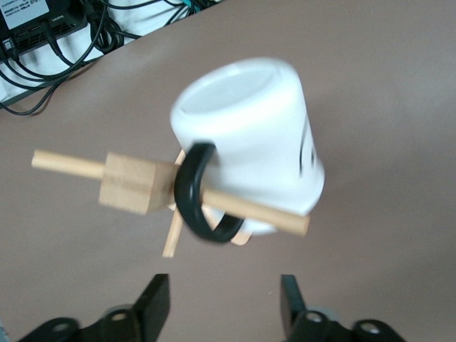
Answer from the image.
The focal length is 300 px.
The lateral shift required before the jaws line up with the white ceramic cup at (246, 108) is 0.012 meters right.
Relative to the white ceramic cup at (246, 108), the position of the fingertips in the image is lower.
